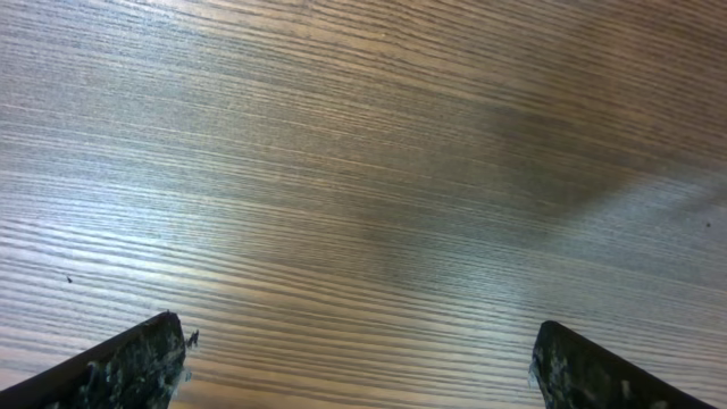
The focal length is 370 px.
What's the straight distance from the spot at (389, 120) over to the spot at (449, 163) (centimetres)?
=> About 4.1 centimetres, straight-line.
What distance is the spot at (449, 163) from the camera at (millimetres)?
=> The spot at (449, 163) sits about 203 millimetres away.
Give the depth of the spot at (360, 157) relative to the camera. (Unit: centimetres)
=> It's roughly 19.9 centimetres from the lens.
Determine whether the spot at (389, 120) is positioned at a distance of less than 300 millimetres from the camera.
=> Yep.
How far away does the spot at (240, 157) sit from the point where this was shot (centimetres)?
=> The spot at (240, 157) sits about 19.4 centimetres away.
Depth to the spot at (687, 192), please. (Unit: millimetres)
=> The depth is 222 millimetres.
